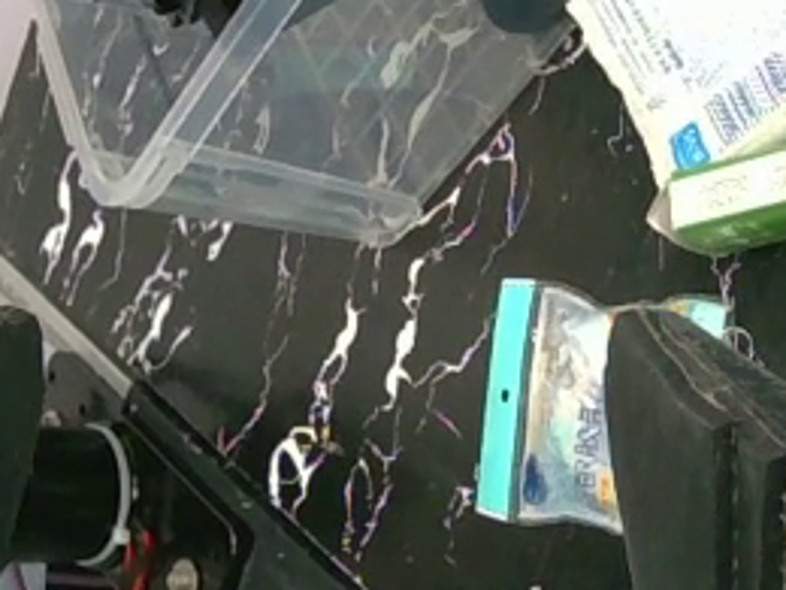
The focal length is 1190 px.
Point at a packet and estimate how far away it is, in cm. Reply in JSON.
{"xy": [542, 449], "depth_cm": 37.8}
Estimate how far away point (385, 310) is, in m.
0.457
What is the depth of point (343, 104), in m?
0.392
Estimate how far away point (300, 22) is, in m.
0.354
